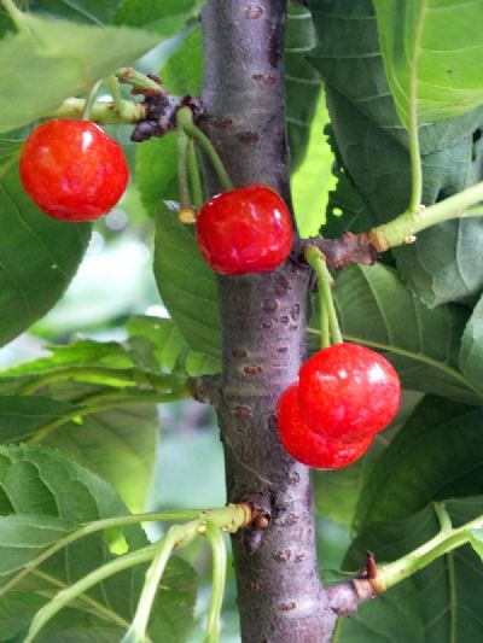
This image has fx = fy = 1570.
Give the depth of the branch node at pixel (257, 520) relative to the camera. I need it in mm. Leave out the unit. 337
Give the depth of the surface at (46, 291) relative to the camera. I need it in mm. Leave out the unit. 411
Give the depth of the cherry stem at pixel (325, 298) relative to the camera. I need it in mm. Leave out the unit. 313
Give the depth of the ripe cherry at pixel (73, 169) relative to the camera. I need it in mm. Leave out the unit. 296
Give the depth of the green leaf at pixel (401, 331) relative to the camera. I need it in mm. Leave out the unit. 405
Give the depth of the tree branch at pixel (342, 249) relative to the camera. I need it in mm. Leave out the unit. 334
